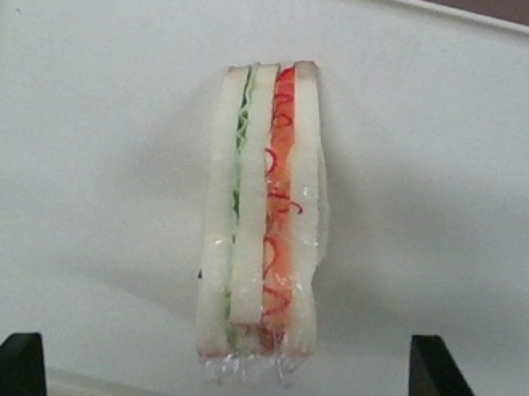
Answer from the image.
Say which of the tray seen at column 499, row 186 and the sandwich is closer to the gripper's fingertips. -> the sandwich
